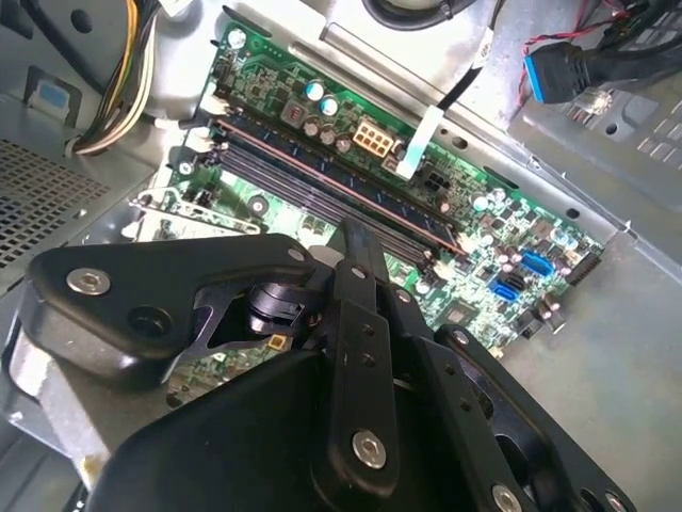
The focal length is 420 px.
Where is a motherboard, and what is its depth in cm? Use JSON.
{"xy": [299, 155], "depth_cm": 19.9}
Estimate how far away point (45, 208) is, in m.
0.173
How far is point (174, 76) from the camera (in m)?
0.215
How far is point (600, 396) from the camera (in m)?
0.219
